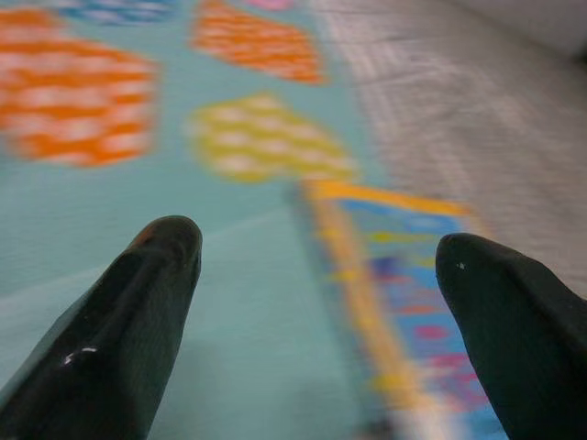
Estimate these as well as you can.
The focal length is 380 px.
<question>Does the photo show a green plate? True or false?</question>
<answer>False</answer>
